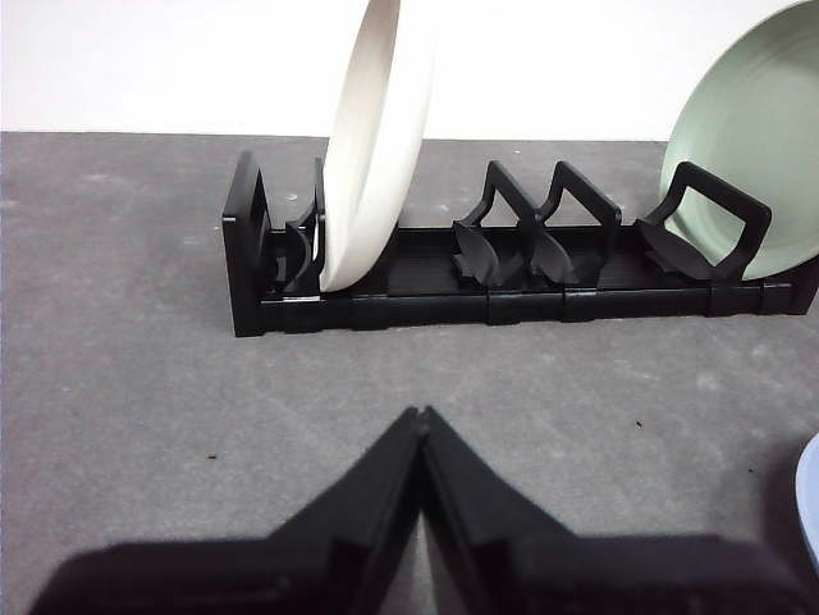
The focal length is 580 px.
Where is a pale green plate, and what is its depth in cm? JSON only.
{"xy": [746, 127], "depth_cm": 45.2}
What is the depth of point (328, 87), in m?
0.693
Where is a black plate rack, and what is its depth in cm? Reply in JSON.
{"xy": [470, 272], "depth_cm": 41.3}
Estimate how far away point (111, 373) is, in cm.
31.9
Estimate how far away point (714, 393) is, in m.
0.338
